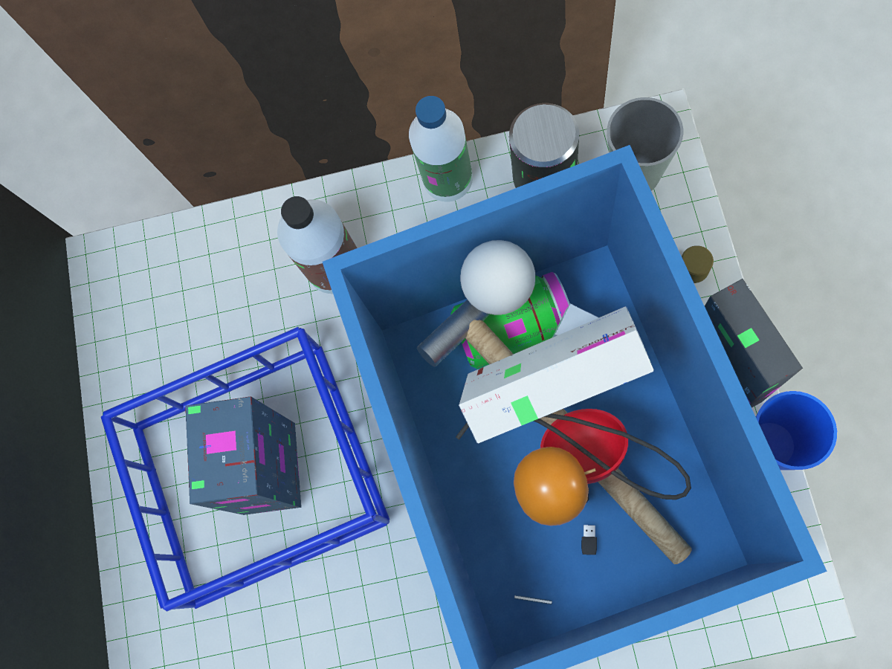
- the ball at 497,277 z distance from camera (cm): 85
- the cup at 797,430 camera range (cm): 95
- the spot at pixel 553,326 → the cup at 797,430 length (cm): 27
